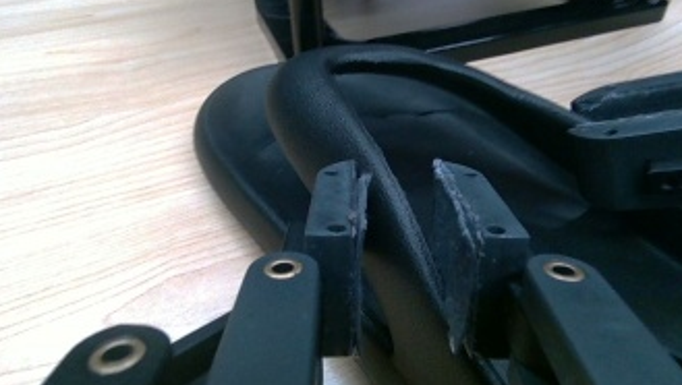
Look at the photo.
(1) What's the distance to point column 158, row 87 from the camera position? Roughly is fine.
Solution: Approximately 26 centimeters.
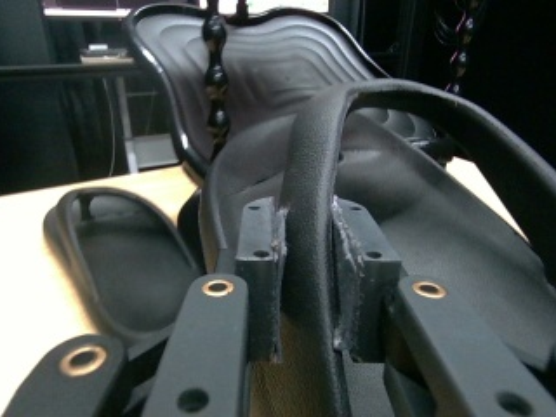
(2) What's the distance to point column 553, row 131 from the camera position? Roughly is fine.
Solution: Approximately 121 centimeters.
